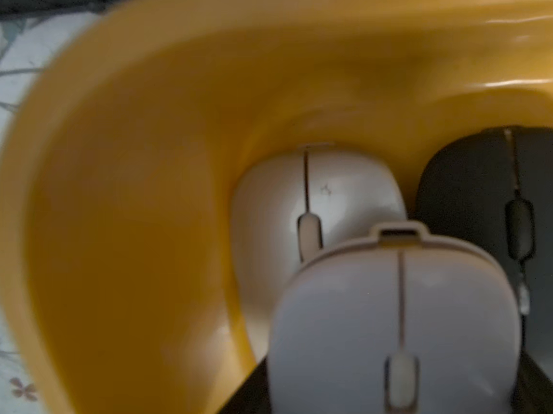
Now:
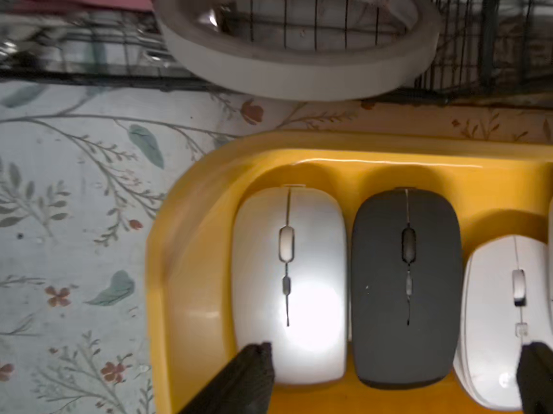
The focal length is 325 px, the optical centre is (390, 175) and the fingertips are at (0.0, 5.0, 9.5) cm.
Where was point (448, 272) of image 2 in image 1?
out of view
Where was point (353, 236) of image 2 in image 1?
[418, 220]
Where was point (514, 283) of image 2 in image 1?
out of view
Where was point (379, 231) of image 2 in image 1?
[462, 208]
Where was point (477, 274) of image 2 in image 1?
out of view
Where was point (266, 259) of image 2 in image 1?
[280, 268]
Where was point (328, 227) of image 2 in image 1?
[376, 210]
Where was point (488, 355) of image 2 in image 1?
out of view
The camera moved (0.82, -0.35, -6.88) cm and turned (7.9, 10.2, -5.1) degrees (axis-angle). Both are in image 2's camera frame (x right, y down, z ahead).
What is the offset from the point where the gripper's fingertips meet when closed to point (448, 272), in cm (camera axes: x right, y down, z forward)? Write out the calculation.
Same point in image 1: out of view, so can't triangulate
Depth by eye ≈ 16.1 cm
Right of the camera ≈ 2.9 cm
Down from the camera ≈ 4.5 cm
Offset = (right, down, depth) - fingertips = (2.9, 4.5, 16.1) - (0.0, 5.0, 9.5) = (2.9, -0.5, 6.6) cm
Would closing now pinch that exact spot? no
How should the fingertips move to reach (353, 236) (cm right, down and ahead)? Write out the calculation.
Same point in image 1: (418, 220)
Lens distortion: small
With the camera's turn undone = (418, 220) rotated by (-7.9, -10.2, 5.1) degrees = (354, 267)
Disparity in y = 267 - 236 = 31 px
Pixels from centre = 267 - 175 = 92 px
Depth = (focal length × move down - pixels from centre × move ahead) / disparity = (325 × (-0.35) - 92 × (-6.88)) / 31 = (-113.75 - (-632.96)) / 31 = 519.21 / 31 = 16.7 cm
Right of the camera ≈ -1.9 cm
Down from the camera ≈ 2.9 cm
Offset = (right, down, depth) - fingertips = (-1.9, 2.9, 16.7) - (0.0, 5.0, 9.5) = (-1.9, -2.1, 7.2) cm
Would closing now pinch that exact spot? no
